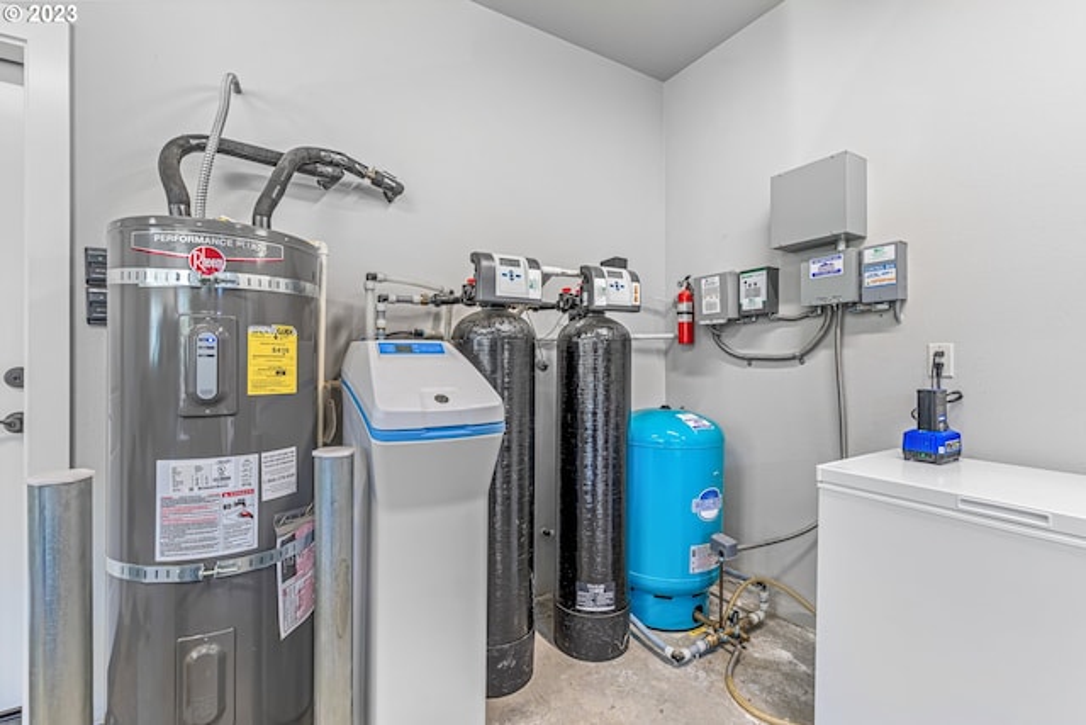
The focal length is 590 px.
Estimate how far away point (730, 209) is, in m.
2.580
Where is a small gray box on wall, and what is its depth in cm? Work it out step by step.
Location: (818, 202)
Edges: (769, 235), (866, 172)
Apparent size = sqrt((866 - 769)^2 + (235 - 172)^2) = 116 px
Physical size ≈ 41.0 cm
Depth = focal length * physical size / apparent size = 590 * 41.0 / 116 = 208.5 cm
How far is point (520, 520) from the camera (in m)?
1.936
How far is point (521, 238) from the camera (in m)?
2.490
